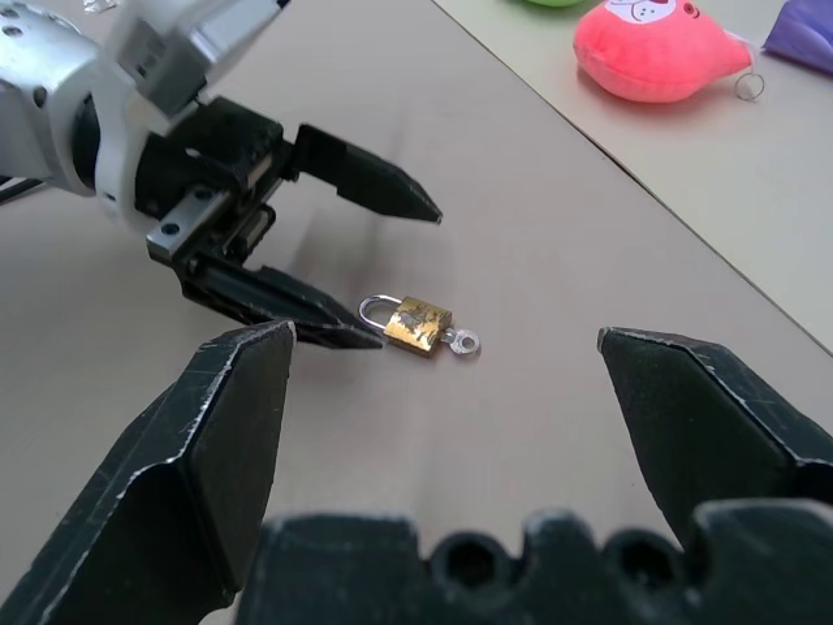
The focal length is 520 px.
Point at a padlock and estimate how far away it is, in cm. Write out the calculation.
Location: (418, 326)
Opposite edges: (361, 305), (478, 349)
Span in pixels = sqrt((478 - 361)^2 + (349 - 305)^2) = 125 px
True span ≈ 5.8 cm
Depth = focal length * true span / span in pixels = 520 * 5.8 / 125 = 24.1 cm
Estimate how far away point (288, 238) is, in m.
0.27
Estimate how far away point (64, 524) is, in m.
0.05
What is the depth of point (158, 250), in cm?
17.4
